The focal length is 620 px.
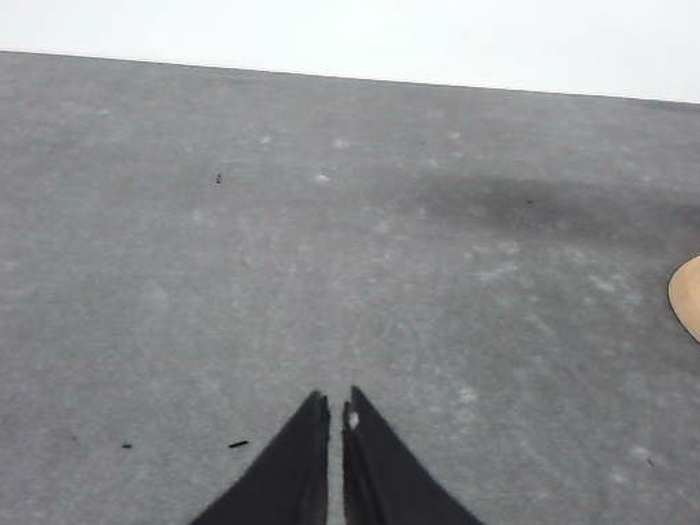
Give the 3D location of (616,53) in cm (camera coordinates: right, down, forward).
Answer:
(29.9, -23.5, 70.6)

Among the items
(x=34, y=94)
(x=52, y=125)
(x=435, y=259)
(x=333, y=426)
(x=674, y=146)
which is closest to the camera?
(x=333, y=426)

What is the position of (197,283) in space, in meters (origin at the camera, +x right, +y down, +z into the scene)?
(-0.086, 0.012, 0.347)

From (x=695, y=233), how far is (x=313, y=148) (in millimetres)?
300

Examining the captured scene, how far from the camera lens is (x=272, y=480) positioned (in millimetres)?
90

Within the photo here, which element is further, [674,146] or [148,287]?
[674,146]

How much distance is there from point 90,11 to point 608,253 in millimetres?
569

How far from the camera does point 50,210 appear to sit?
0.397m

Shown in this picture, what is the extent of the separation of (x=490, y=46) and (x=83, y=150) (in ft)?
1.478

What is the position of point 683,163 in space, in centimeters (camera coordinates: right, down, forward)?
(30.3, -9.0, 57.3)

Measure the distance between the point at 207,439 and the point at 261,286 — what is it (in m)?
0.113

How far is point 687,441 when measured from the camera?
0.283 meters

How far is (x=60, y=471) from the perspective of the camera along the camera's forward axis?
236 millimetres

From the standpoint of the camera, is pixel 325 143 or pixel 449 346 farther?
pixel 325 143

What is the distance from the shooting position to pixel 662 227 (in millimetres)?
459

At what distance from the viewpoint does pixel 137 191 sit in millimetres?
430

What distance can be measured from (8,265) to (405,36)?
493mm

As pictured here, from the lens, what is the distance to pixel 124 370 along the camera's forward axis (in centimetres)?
28.5

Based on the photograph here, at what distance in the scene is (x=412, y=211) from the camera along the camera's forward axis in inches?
17.57

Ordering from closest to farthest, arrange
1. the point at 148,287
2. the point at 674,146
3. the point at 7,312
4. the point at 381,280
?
the point at 7,312 → the point at 148,287 → the point at 381,280 → the point at 674,146

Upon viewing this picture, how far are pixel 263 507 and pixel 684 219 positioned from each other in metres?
0.476

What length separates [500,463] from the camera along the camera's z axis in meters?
0.262

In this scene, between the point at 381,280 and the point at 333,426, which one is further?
the point at 381,280
